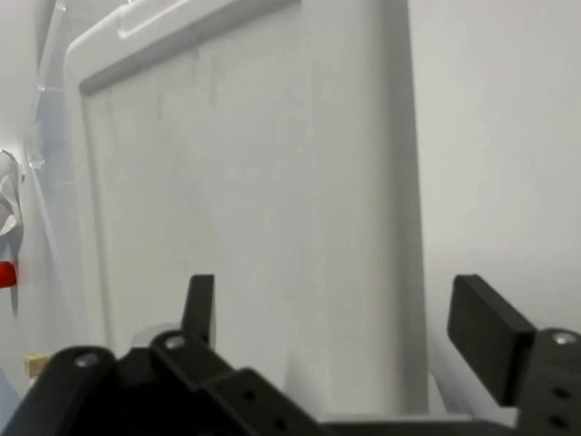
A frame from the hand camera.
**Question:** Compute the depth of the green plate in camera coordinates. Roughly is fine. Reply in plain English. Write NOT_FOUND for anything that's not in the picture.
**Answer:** NOT_FOUND

**Question:** From the camera, how far is the red cylinder? Roughly is fine. Reply in plain English. Write NOT_FOUND for anything that's not in the picture.
**Answer:** The estimated depth of the red cylinder from the camera is 91 centimetres.

